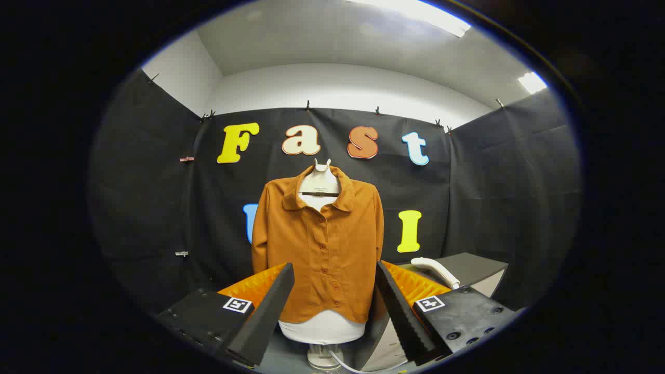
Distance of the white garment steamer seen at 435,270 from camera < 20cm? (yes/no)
no

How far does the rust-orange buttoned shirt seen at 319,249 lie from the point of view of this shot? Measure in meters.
The rust-orange buttoned shirt seen at 319,249 sits about 0.495m away.

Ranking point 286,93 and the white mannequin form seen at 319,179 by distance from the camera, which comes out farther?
Point 286,93.

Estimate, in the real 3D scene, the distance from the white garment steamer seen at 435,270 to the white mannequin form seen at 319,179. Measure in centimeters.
Around 54.3cm.

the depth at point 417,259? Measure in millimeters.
About 574mm from the camera.

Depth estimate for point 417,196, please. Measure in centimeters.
Roughly 103.8cm from the viewpoint.

